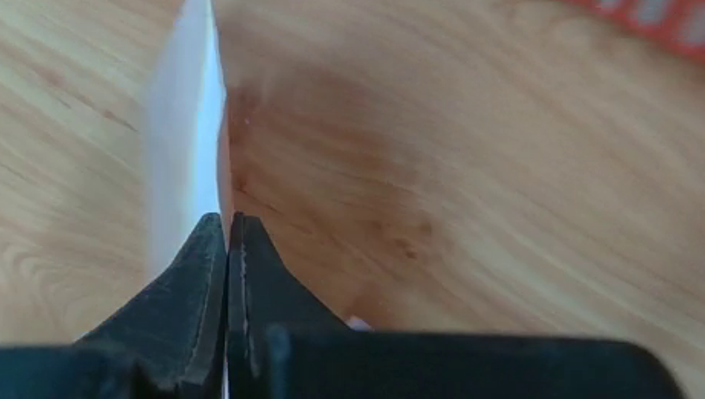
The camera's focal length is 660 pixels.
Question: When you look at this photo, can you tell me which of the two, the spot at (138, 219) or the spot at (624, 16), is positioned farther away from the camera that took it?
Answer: the spot at (138, 219)

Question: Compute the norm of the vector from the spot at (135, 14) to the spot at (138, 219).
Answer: 3.9 inches

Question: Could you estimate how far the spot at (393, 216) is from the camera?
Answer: 10.5 inches

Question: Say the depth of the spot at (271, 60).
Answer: 11.2 inches

